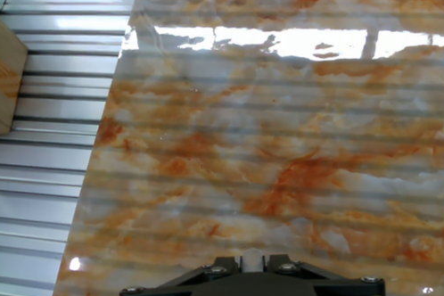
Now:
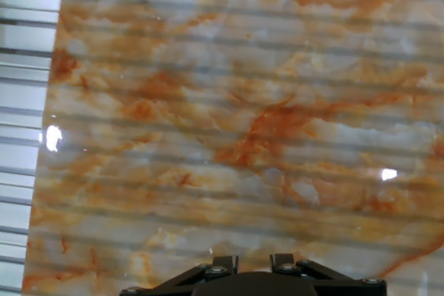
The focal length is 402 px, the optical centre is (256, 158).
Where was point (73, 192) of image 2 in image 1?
[104, 245]
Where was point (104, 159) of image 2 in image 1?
[138, 212]
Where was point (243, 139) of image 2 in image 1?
[271, 190]
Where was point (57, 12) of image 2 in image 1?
[109, 88]
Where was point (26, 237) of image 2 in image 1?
[52, 292]
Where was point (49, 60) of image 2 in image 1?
[97, 126]
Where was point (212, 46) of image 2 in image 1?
[243, 111]
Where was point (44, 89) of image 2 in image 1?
[89, 151]
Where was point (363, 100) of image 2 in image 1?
[385, 152]
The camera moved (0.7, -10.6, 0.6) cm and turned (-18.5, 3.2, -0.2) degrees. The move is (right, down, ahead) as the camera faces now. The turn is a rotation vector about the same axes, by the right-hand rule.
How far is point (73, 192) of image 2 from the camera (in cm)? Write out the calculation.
Match in image 1: (104, 245)
Lens distortion: small
Corrected for the turn = (104, 245) rotated by (18.5, -3.2, 0.2) degrees = (80, 114)
Disparity in y = 114 − 192 = -78 px
Pixels from centre = 114 − 158 = -44 px
Depth = (focal length × move down − pixels from centre × move ahead) / disparity = (402 × (-10.6) − (-44) × 0.6) / (-78) = (-4261.2 − (-26.4)) / (-78) = -4234.8 / (-78) = 54.3 cm
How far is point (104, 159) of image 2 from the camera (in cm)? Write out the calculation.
Match in image 1: (138, 212)
Lens distortion: small
Corrected for the turn = (138, 212) rotated by (18.5, -3.2, 0.2) degrees = (112, 80)
Disparity in y = 80 − 159 = -79 px
Pixels from centre = 80 − 158 = -78 px
Depth = (focal length × move down − pixels from centre × move ahead) / disparity = (402 × (-10.6) − (-78) × 0.6) / (-79) = (-4261.2 − (-46.8)) / (-79) = -4214.4 / (-79) = 53.3 cm
